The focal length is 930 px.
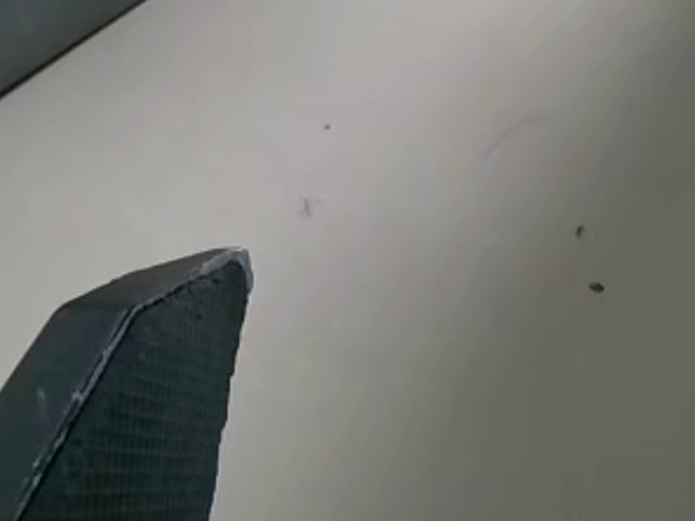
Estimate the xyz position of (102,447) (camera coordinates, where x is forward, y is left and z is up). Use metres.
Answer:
(0.072, 0.018, -0.014)

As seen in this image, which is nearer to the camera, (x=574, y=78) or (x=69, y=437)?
(x=69, y=437)

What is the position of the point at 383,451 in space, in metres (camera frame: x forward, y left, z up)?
(0.155, -0.006, -0.031)

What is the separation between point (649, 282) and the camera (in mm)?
169

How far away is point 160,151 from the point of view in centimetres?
20.6

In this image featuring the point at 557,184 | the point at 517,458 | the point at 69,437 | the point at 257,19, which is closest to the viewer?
the point at 69,437

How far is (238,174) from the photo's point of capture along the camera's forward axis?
0.199 metres

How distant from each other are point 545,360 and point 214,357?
0.081m

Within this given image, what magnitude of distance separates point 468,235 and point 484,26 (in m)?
0.066

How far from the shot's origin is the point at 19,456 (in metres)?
0.067

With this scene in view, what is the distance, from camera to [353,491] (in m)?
0.151

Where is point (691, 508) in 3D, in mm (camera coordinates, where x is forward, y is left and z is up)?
(142, -54, -39)

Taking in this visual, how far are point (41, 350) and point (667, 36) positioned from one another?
17.8 cm

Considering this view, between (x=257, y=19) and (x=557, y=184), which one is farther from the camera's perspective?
(x=257, y=19)

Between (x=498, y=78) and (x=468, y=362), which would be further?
(x=498, y=78)

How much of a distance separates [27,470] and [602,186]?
142mm

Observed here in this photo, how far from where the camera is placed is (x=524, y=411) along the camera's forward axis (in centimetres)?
15.6

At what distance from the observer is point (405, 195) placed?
0.622 feet

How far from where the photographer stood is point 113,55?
0.750ft

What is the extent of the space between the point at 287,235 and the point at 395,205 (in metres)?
0.022

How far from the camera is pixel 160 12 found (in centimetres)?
23.7

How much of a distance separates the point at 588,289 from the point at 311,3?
0.359 ft

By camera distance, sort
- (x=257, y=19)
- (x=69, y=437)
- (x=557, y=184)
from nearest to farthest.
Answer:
(x=69, y=437) → (x=557, y=184) → (x=257, y=19)
